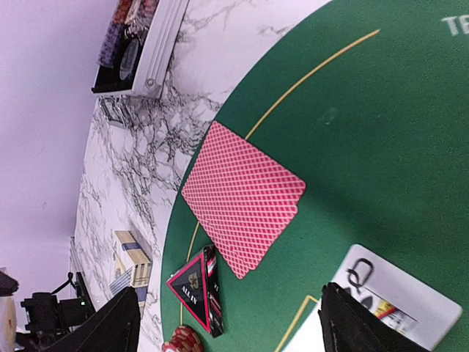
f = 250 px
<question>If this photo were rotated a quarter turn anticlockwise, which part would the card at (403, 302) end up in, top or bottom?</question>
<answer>top</answer>
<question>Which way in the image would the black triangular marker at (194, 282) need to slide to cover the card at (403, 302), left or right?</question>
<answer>right</answer>
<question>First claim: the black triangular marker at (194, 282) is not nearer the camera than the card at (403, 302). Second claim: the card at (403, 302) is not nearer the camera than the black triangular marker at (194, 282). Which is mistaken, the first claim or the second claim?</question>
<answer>the second claim</answer>
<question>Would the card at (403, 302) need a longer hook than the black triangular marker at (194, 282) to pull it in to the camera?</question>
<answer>no</answer>
